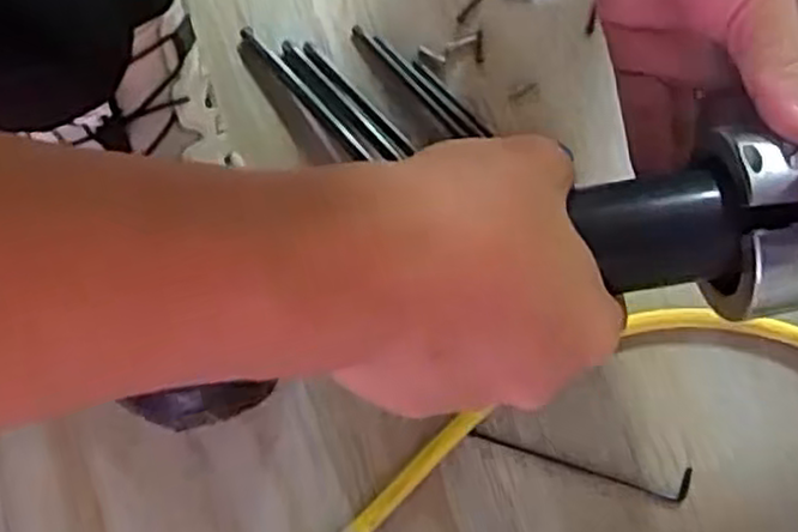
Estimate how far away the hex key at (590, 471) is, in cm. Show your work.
Endpoints: (470, 437), (692, 477)
Real size ≈ 10.6 cm
Size in pixels = √((692 - 470)² + (477 - 437)²) = 226 px
Focal length ≈ 870 px
Depth = focal length · real size / size in pixels = 870 · 10.6 / 226 = 40.8 cm
